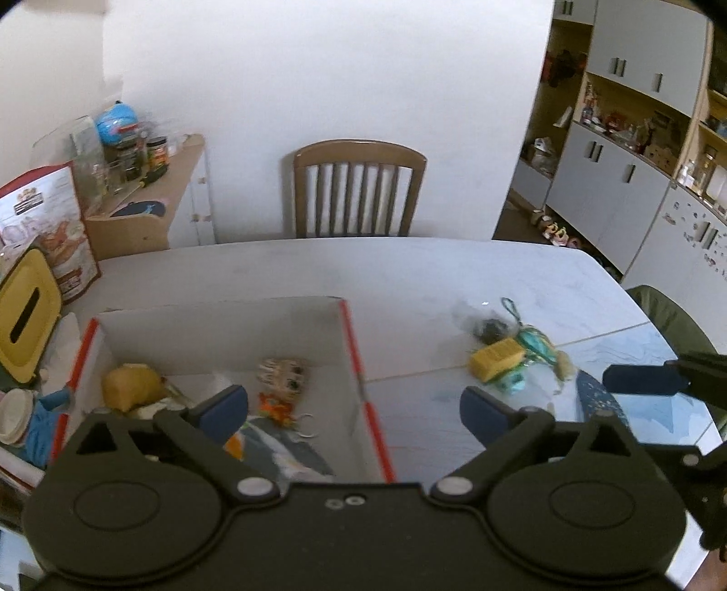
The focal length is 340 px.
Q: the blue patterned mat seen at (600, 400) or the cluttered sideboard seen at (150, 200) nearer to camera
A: the blue patterned mat
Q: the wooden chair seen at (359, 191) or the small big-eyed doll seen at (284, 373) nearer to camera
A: the small big-eyed doll
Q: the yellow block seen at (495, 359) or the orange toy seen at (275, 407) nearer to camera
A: the orange toy
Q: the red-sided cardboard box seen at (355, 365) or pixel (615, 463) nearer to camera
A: pixel (615, 463)
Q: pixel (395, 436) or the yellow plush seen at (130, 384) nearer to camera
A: the yellow plush seen at (130, 384)
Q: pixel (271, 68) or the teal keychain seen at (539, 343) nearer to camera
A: the teal keychain seen at (539, 343)
